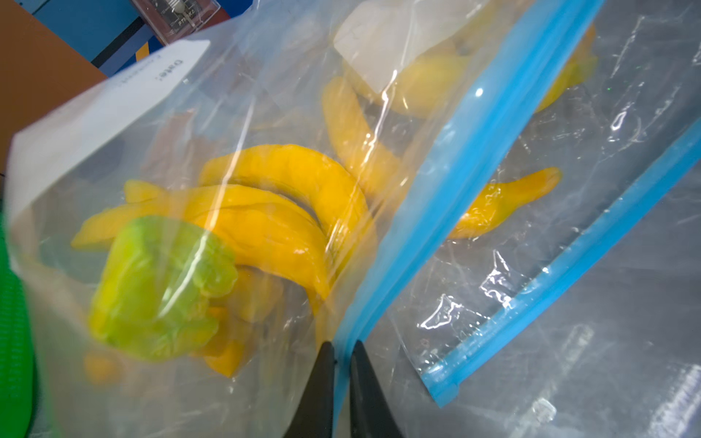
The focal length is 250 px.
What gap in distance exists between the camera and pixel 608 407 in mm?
103

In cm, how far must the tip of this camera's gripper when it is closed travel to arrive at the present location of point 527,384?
9.1

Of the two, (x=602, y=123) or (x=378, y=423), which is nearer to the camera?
(x=378, y=423)

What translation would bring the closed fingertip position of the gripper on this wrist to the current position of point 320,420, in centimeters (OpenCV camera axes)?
(-0.6, -0.3, -3.5)

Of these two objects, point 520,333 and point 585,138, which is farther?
point 585,138

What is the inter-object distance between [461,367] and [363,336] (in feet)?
0.223

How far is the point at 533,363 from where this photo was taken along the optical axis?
0.382 ft

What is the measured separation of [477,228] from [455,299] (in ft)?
0.128

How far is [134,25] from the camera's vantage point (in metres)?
0.387

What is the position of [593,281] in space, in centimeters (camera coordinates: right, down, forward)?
(12.4, 3.1, 12.1)

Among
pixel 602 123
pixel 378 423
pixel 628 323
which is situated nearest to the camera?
pixel 378 423

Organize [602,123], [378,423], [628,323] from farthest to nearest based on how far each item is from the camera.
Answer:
[602,123], [628,323], [378,423]

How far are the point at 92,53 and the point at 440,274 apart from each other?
558 millimetres

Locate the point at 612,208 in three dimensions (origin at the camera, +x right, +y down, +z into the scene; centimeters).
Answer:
(14.1, -0.3, 12.9)

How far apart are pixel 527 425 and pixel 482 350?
3.0cm

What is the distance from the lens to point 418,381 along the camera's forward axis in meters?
0.130

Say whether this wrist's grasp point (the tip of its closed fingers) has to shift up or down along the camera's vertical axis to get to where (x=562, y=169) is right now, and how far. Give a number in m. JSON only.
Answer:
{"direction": "up", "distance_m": 0.076}

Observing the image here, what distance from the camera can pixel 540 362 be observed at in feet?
0.380

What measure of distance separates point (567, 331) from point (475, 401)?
5.4cm

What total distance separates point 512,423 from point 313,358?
9.8cm

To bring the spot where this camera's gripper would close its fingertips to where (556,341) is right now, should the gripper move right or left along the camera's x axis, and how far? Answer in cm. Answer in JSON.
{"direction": "right", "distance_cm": 10.2}

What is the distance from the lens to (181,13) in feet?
0.916

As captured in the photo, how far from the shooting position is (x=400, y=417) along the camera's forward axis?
12.6cm

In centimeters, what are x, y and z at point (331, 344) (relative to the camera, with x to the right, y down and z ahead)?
(-0.4, 4.4, 9.0)

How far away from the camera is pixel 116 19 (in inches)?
14.64

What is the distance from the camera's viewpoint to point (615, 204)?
0.423ft

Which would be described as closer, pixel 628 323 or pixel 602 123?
pixel 628 323
